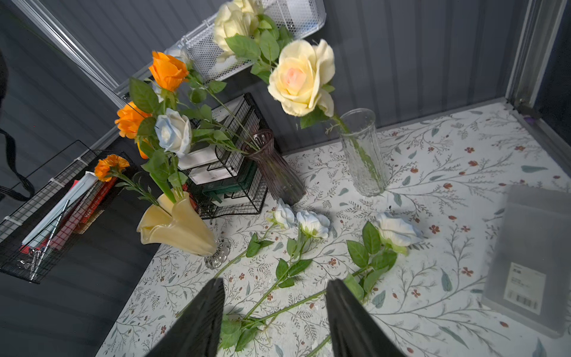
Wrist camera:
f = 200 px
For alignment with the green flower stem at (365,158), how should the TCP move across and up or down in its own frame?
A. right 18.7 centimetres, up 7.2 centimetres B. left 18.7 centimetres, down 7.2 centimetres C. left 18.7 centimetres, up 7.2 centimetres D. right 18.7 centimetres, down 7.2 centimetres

D.

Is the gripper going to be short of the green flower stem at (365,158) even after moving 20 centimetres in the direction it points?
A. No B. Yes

B.

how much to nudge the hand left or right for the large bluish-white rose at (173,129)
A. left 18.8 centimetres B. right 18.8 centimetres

A.

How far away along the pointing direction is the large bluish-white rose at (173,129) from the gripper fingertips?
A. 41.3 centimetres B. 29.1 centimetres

B.

